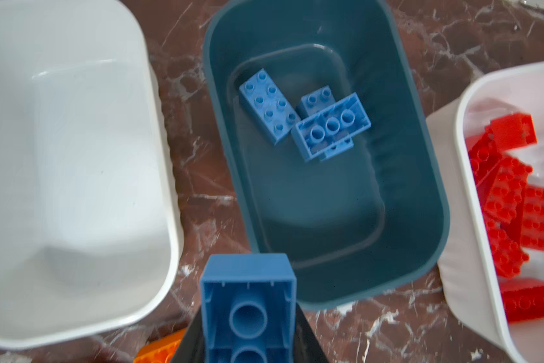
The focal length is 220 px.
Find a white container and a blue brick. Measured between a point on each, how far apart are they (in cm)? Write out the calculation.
White container: pixel (62, 230), depth ≈ 22.0 cm
Blue brick: pixel (269, 107), depth ≈ 22.0 cm
Offset across the image ≈ 24.0 cm
Depth offset = 22.0 - 22.0 = 0.0 cm
Straight-line distance = sqrt(offset across the image^2 + depth offset^2) = sqrt(24.0^2 + 0.0^2) = 24.0 cm
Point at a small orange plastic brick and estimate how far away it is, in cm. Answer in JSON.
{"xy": [152, 358], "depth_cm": 20.2}
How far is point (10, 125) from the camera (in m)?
0.210
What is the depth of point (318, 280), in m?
0.201
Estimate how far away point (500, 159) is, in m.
0.227
